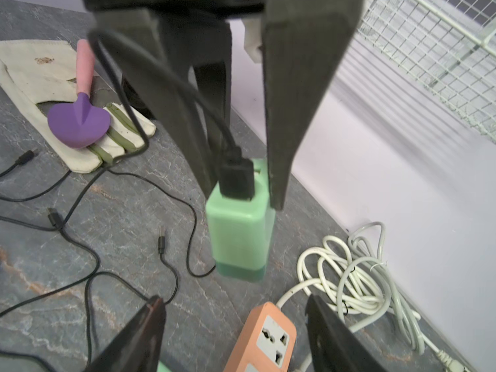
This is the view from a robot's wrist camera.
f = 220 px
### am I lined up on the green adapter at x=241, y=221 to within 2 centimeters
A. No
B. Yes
A

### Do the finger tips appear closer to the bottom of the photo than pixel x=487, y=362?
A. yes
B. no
B

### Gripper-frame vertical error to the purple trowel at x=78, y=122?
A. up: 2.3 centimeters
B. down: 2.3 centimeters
A

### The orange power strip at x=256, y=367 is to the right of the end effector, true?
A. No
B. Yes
B

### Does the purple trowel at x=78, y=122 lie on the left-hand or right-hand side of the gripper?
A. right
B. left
B

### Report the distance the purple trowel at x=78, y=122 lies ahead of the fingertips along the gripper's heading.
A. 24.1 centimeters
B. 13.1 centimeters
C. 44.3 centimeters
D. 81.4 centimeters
A

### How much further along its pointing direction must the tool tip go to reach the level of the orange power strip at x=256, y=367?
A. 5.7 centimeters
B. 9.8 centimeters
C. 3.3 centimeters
A

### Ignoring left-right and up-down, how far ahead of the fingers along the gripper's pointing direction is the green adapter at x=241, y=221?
0.9 centimeters

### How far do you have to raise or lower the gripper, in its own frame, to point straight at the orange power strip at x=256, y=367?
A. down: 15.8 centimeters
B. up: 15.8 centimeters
A

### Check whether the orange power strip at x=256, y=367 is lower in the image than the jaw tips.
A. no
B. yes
B

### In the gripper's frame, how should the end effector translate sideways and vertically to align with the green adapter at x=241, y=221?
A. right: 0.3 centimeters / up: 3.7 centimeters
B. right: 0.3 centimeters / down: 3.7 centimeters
A

